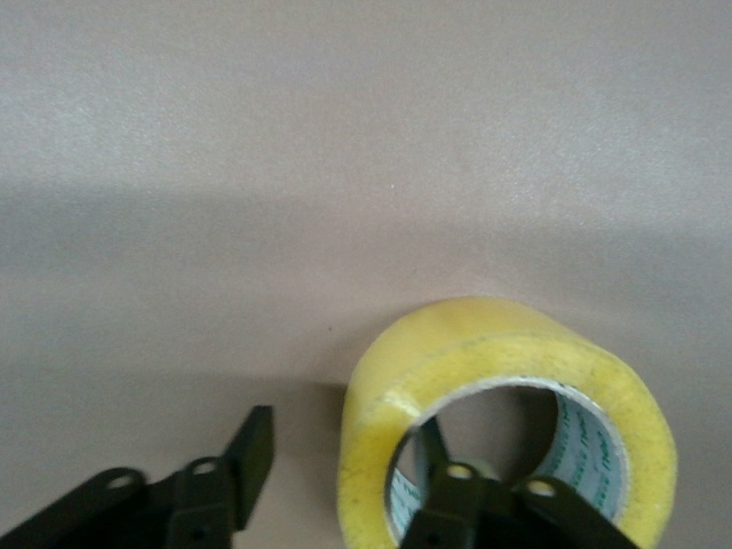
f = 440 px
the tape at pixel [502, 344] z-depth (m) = 0.132
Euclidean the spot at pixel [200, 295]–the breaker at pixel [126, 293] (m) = No breaker in view.
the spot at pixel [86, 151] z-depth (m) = 0.160
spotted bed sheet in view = No.
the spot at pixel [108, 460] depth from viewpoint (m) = 0.182
